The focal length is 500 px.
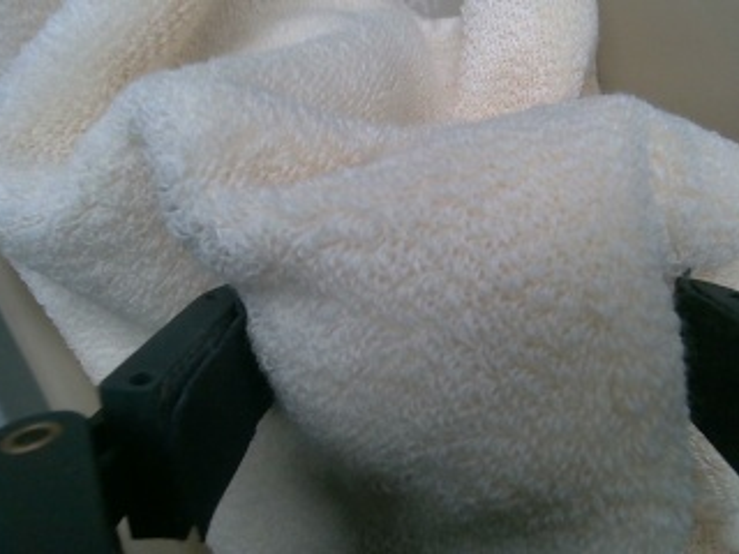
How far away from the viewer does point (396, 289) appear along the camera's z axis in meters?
0.072

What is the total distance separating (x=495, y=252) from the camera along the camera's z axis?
0.233 feet

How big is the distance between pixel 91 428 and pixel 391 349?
0.040 m

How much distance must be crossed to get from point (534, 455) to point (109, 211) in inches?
3.04

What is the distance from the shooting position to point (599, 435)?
0.072 meters

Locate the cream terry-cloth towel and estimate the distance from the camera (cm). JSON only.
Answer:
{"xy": [446, 347], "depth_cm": 7.2}

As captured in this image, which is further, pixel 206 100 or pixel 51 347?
pixel 51 347

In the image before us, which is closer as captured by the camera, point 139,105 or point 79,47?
point 139,105

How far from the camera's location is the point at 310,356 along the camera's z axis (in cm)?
7.8

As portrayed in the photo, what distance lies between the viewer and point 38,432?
6.6 cm

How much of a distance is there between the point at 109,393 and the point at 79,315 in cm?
4.2

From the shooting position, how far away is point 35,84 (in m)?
0.104

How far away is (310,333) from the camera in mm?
78

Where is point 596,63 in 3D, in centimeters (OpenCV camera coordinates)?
(7.7, -7.2, 16.2)

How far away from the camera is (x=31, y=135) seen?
102 millimetres

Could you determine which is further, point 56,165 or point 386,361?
point 56,165

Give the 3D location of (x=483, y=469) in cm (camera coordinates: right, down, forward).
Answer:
(1.8, 2.9, 7.5)

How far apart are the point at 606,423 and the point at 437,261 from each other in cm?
3.5
